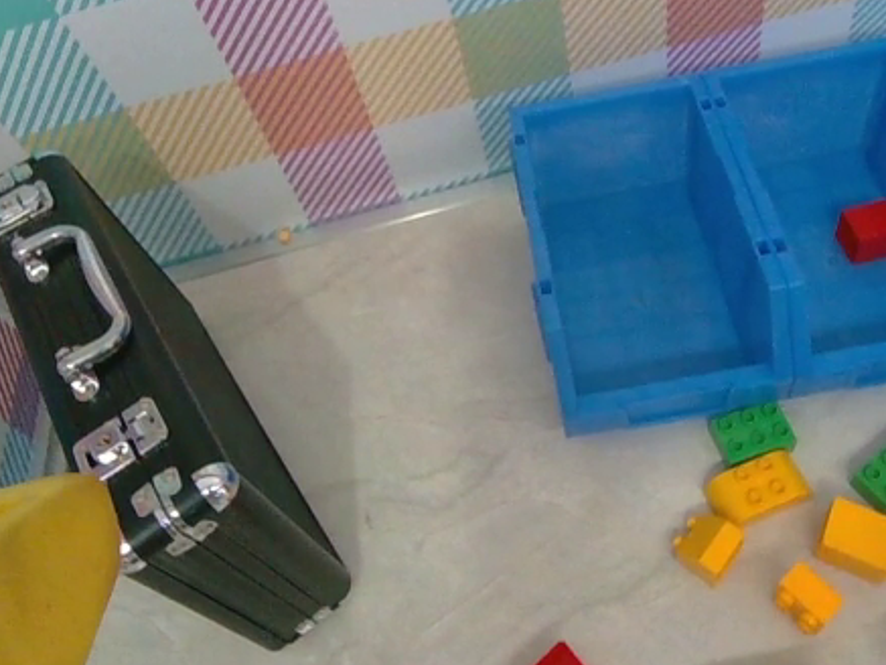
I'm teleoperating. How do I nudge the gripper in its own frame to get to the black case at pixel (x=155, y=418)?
left 16.6 cm, down 17.9 cm and forward 22.8 cm
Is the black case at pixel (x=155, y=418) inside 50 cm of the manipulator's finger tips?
yes
